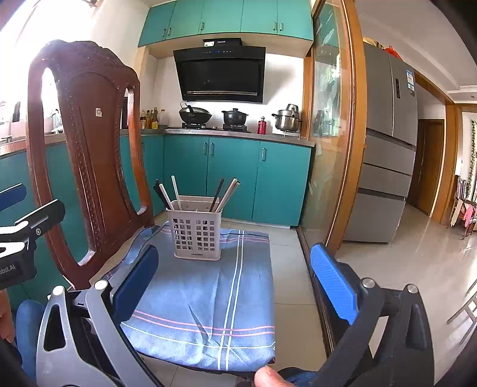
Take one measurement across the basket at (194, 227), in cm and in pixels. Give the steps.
Real size ≈ 13.5 cm
Opposite edges: (170, 227), (220, 228)
Size in the image = √((220 - 170)² + (228 - 227)²) = 50 px
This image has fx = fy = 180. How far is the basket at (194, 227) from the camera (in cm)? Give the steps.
Depth = focal length × real size / size in the image = 180 × 13.5 / 50 = 48.6 cm
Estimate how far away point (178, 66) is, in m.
1.447
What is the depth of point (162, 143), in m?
1.448
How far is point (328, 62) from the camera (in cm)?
98.3
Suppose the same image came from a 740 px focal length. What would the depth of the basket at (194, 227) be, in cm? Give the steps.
Depth = focal length × real size / size in the image = 740 × 13.5 / 50 = 199.8 cm
